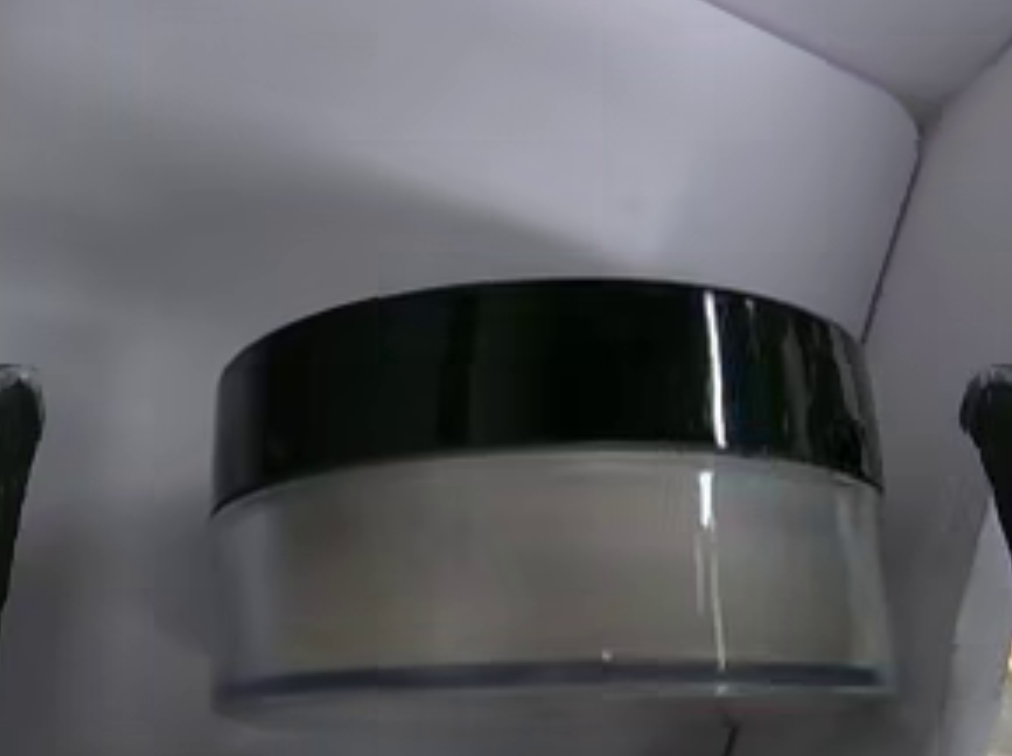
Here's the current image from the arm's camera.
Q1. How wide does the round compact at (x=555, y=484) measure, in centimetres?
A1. 2.8 centimetres

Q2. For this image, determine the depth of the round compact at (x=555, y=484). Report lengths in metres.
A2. 0.095 metres

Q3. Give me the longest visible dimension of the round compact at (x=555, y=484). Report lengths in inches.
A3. 2.0 inches

